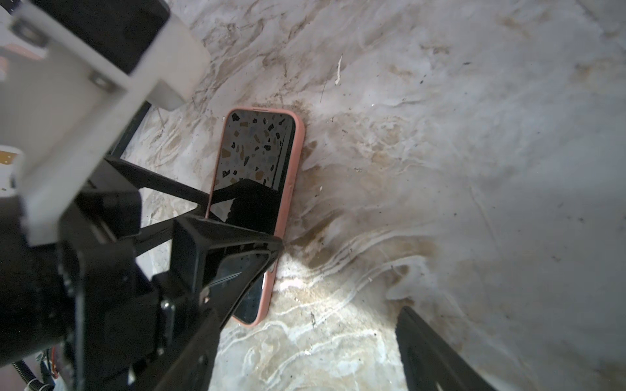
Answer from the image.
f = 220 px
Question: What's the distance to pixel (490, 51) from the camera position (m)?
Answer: 0.113 m

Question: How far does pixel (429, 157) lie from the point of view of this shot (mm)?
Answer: 123 mm

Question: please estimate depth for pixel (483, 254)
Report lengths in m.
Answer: 0.109 m

